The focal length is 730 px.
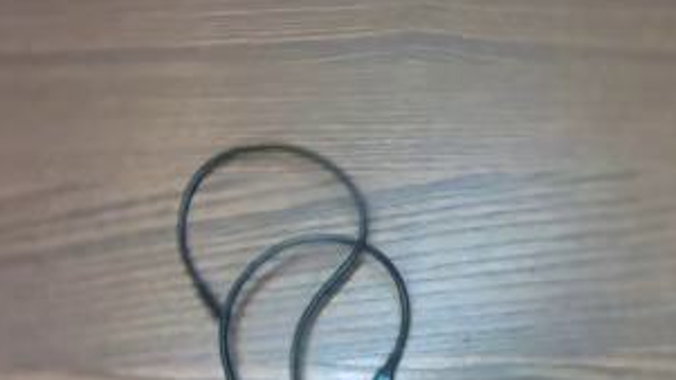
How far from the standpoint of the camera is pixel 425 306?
18.01 inches

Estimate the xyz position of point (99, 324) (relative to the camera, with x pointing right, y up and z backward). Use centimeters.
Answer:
(-14.4, -8.4, -47.3)

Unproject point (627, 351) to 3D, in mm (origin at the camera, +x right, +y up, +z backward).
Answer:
(185, -103, -437)

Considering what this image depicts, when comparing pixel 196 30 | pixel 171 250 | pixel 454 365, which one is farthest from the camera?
pixel 196 30

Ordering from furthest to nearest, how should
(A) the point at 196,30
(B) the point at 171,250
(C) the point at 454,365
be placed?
(A) the point at 196,30 > (B) the point at 171,250 > (C) the point at 454,365

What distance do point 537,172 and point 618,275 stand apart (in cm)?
8.7

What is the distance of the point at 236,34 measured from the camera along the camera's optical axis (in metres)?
0.522

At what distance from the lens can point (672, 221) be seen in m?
0.458

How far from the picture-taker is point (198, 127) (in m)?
0.505

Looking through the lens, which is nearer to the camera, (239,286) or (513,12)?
(239,286)

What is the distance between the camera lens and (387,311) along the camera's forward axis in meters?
0.459

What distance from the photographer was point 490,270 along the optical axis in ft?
1.509

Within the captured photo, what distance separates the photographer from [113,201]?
496mm

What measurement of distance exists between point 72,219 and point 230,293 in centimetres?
11.2

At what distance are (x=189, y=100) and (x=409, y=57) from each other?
149mm

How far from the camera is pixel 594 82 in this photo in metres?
0.490

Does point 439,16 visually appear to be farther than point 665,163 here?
Yes

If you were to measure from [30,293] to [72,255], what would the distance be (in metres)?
0.034

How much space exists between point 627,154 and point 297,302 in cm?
24.0

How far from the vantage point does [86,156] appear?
0.506 meters

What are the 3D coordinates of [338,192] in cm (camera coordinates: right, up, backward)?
(0.2, -0.2, -48.4)

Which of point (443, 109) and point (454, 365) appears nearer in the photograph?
point (454, 365)

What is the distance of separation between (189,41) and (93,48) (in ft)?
0.209
